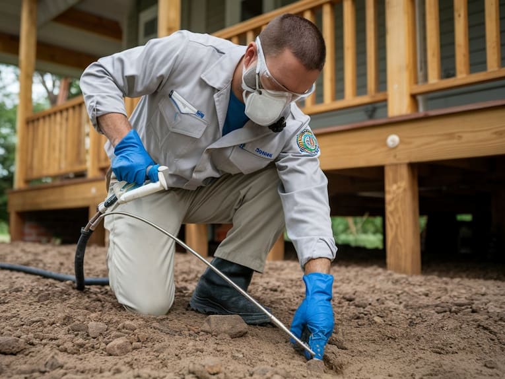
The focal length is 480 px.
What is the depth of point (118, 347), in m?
1.509
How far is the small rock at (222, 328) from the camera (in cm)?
177.8
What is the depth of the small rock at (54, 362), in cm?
135.7
